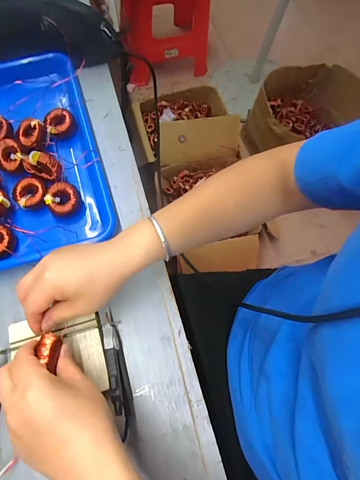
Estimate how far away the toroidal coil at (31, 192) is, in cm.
36.8
